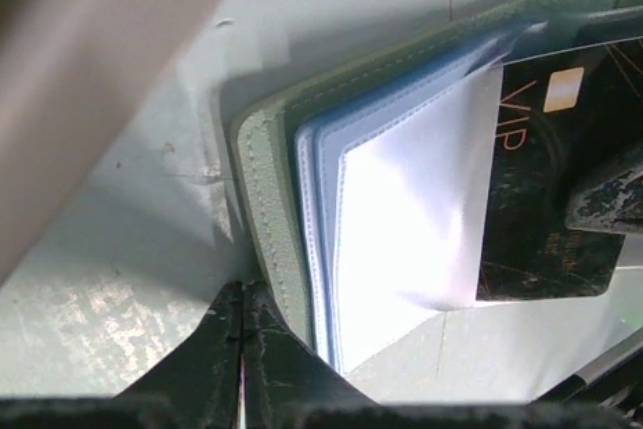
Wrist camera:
Q: Is the gripper lined up with the black VIP credit card @ <584, 92> to within 5 cm?
A: No
Q: Does the TCP fall short of the black VIP credit card @ <584, 92> after 8.2 cm along its heading?
A: No
